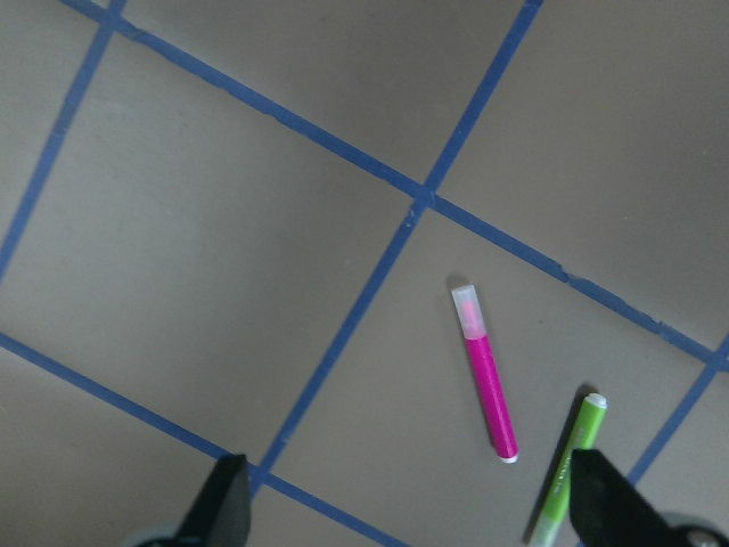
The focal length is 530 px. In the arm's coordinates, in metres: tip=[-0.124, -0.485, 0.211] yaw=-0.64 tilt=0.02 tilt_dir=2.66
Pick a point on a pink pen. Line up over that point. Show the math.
Pink pen: at (492, 398)
Where the gripper would land: (391, 319)
Offset right in the image ≈ 0.070 m
Offset up in the image ≈ -0.057 m
Image right, in the arm's axes = (cos(yaw), sin(yaw)) = (cos(-0.64), sin(-0.64)) = (0.802, -0.597)
Image up, in the arm's axes = (-sin(yaw), cos(yaw)) = (0.597, 0.802)
Move = offset right * image right + offset up * image up = 0.070 * (0.802, -0.597) + (-0.057) * (0.597, 0.802) = (0.022, -0.088) m
Goal = tip + move = (-0.124, -0.485) + (0.022, -0.088) = (-0.102, -0.573) m
Length of the move = sqrt(0.022^2 + (-0.088)^2) = 0.091 m
Lined up already (within 0.02 m)? 0.091 >= 0.02, so no
